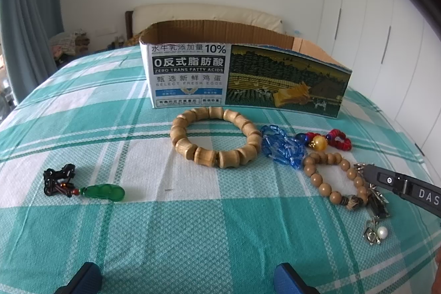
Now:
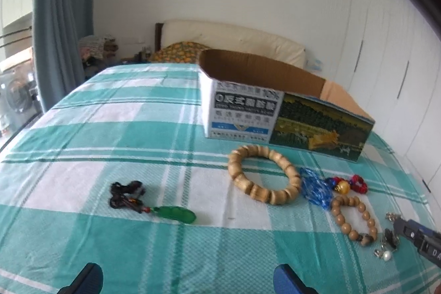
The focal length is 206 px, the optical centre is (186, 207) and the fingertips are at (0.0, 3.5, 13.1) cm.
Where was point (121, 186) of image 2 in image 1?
[54, 172]
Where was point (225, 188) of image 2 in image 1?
[165, 157]
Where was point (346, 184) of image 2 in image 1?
[323, 139]
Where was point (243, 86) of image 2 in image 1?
[182, 45]
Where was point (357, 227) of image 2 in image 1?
[341, 188]
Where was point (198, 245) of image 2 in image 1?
[126, 225]
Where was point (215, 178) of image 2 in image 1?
[155, 148]
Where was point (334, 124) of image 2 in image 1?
[301, 74]
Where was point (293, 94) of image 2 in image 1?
[242, 45]
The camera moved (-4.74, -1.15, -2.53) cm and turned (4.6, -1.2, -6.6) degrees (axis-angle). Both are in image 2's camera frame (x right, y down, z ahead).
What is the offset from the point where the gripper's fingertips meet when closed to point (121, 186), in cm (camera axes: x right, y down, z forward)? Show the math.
Match in image 1: (54, 172)
Lens distortion: too large to triangulate
Depth by eye ≈ 17.6 cm
Right of the camera ≈ -5.8 cm
Down from the camera ≈ -1.8 cm
Offset = (right, down, depth) − fingertips = (-5.8, -1.8, 17.6) − (0.0, 3.5, 13.1) = (-5.8, -5.3, 4.5) cm
Between the fingers? no
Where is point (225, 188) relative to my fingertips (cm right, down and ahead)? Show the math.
Match in image 1: (165, 157)
Lens distortion: small
Without the rotation = (165, 157) rotated by (-4.6, 1.2, 6.6) degrees = (174, 172)
Parallax in x = 174 − 225 = -51 px
Pixels from centre = 174 − 186 = -12 px
Depth = (focal length × move right − pixels from centre × move ahead) / parallax = (206 × (-4.74) − (-12) × (-2.53)) / (-51) = (-976.44 − 30.36) / (-51) = -1006.8 / (-51) = 19.7 cm
Right of the camera = (x − centre x) × depth / focal length = (225 − 186) × 19.7 / 206 = 3.7 cm
Down from the camera = (y − centre y) × depth / focal length = (188 − 207) × 19.7 / 206 = -1.8 cm
Offset = (right, down, depth) − fingertips = (3.7, -1.8, 19.7) − (0.0, 3.5, 13.1) = (3.7, -5.3, 6.6) cm
Between the fingers? no
